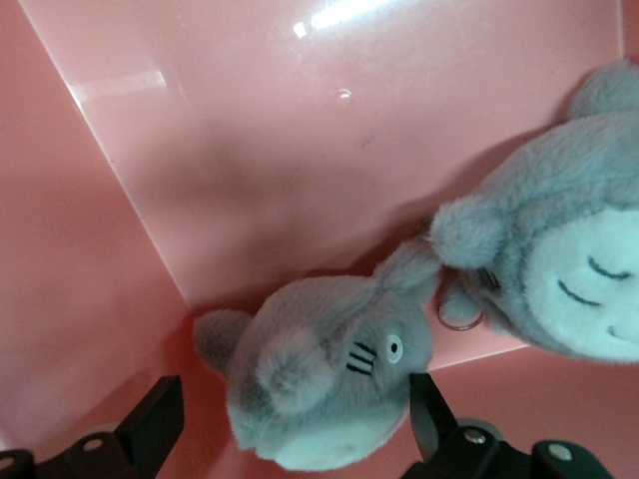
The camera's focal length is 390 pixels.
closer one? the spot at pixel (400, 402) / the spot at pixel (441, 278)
The spot at pixel (400, 402), by the look of it.
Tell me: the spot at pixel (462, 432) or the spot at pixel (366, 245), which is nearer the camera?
Looks like the spot at pixel (462, 432).
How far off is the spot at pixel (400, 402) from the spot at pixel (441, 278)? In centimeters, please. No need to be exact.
Just about 7 centimeters.
